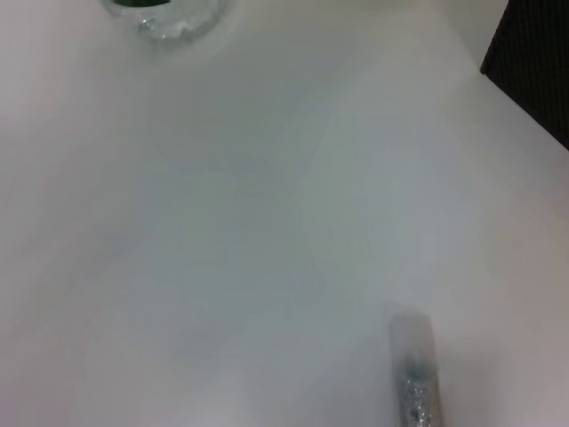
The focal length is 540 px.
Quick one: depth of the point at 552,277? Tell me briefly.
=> From the viewpoint of this photo, the point at 552,277 is 8.0 in away.
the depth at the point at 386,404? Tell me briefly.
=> From where the picture was taken, the point at 386,404 is about 7.7 in away.
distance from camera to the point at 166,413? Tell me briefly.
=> Relative to the camera, the point at 166,413 sits at a depth of 8.0 in.
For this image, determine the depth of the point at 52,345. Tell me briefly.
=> The camera is separated from the point at 52,345 by 8.4 in.
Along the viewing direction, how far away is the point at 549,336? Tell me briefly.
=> In camera coordinates, the point at 549,336 has a depth of 7.8 in.
